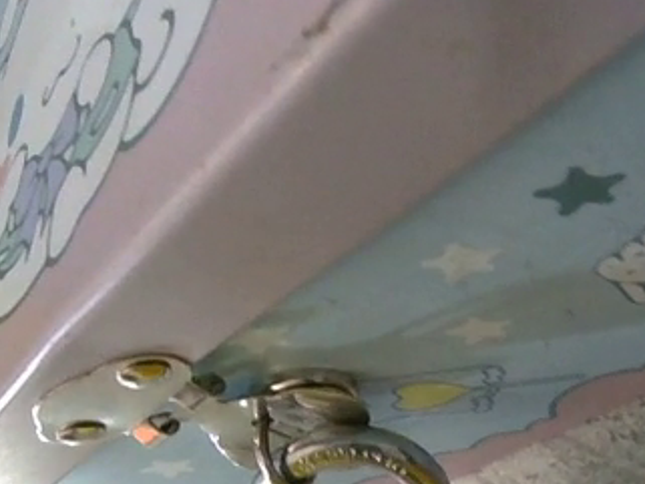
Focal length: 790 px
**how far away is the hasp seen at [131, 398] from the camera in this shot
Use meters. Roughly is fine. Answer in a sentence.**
The hasp seen at [131, 398] is at a depth of 0.08 metres.

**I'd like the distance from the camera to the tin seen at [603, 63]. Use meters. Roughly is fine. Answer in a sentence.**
The scene depth at the tin seen at [603, 63] is 0.05 metres.

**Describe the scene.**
A close, tilted view shows a pink and pale blue box decorated with stars and cartoon artwork. A riveted metal latch with a curved metal loop is at the bottom, and a speckled surface shows in the lower right corner.

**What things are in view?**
A pastel decorated box, a metal latch and a metal ring or shackle

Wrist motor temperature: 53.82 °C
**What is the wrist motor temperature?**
53.82 °C

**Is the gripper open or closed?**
Can't tell; no gripper is visible

